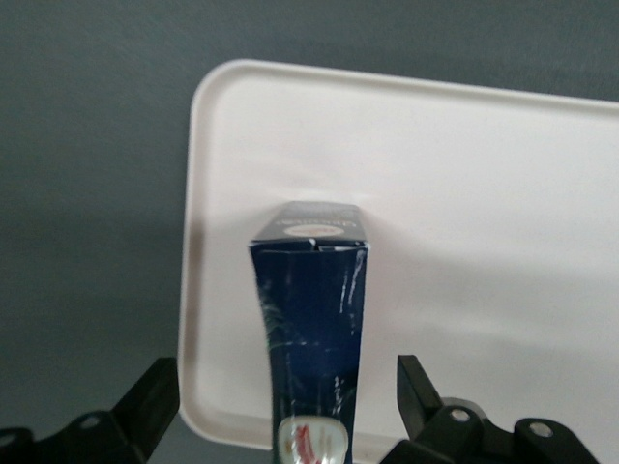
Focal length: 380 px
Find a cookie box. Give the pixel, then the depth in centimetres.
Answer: (309, 309), 12.4 cm
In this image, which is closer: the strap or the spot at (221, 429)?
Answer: not in this picture
